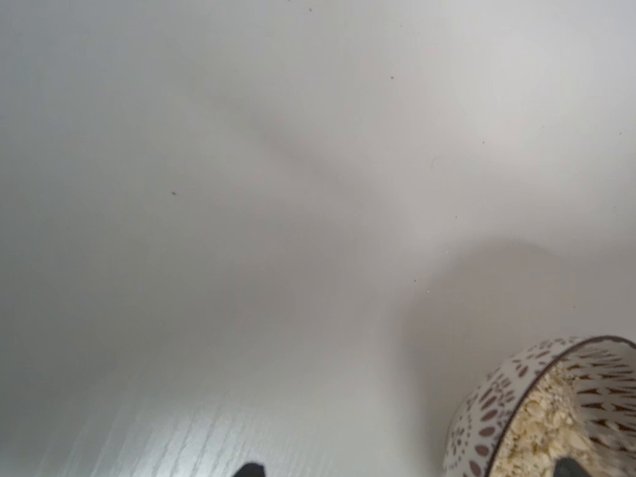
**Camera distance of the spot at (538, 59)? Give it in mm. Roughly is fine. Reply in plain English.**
Roughly 182 mm from the viewpoint.

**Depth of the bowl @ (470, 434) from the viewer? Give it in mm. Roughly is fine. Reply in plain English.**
I'd say 126 mm.

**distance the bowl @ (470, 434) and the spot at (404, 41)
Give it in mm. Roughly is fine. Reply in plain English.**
Best guess: 138 mm.

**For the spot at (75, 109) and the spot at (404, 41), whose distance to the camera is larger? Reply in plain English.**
The spot at (404, 41), it's more distant.

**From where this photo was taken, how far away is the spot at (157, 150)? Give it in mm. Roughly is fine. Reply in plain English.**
137 mm.

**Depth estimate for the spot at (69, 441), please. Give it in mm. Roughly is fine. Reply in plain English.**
I'd estimate 134 mm.

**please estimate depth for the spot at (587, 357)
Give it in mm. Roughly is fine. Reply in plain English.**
143 mm.

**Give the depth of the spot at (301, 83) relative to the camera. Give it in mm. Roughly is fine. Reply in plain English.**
Its depth is about 148 mm.

